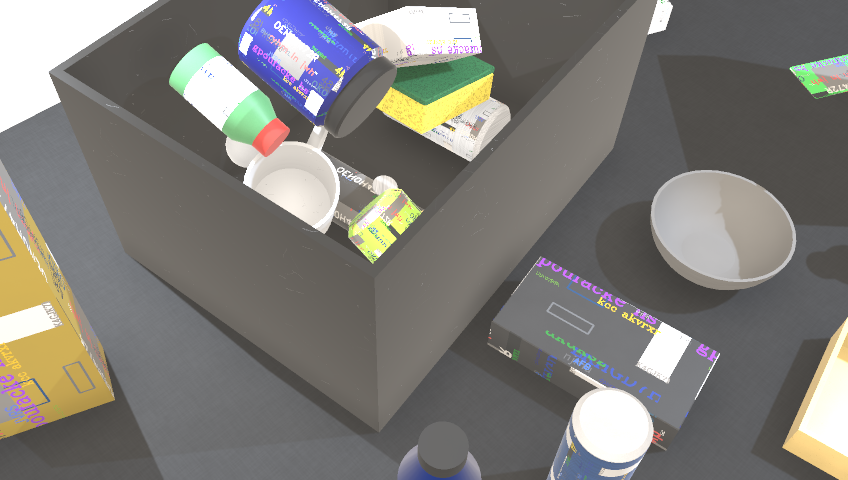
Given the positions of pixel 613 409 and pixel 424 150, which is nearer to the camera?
pixel 613 409

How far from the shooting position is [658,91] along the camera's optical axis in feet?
3.074

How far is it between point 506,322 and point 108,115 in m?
0.349

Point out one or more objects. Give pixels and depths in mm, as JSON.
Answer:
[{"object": "coin", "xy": [383, 184], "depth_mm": 761}, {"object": "mug", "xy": [298, 179], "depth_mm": 760}]

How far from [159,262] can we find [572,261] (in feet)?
1.237

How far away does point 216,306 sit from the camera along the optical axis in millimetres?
721

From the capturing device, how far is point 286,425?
0.681 meters

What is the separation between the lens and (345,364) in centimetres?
62.6

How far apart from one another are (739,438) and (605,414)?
0.661ft

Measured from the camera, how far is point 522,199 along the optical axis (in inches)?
27.12

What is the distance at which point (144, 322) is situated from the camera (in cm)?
73.5

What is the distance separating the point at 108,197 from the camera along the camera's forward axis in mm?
707

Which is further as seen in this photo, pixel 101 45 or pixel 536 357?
pixel 536 357

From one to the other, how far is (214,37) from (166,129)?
0.297 feet

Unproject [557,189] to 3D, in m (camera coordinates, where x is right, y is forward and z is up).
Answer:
(0.123, 0.770, 0.046)

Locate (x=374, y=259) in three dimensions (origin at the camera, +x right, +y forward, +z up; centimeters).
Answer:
(-4.1, 69.4, -1.6)

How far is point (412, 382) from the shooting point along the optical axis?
0.687 meters

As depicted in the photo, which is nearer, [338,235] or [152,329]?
[152,329]
